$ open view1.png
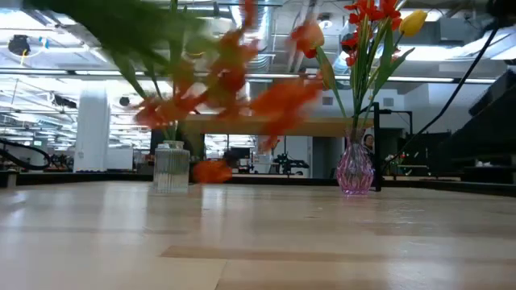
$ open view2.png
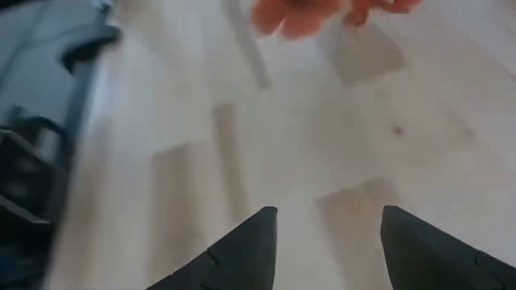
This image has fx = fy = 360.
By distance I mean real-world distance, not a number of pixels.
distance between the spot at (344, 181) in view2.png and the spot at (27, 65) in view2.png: 14.2 inches
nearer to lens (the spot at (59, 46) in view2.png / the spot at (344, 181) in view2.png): the spot at (344, 181) in view2.png
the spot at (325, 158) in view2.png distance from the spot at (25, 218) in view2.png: 6.1 inches
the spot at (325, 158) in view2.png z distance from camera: 7.5 inches
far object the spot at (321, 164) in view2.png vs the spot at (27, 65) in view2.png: the spot at (27, 65) in view2.png
